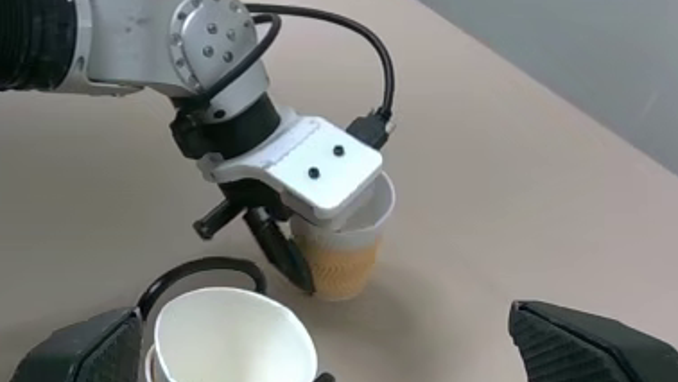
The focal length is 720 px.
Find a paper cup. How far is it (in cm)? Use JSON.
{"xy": [234, 347], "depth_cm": 33.2}
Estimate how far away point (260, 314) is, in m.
0.331
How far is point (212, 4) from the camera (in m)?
0.368
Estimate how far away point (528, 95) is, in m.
0.836
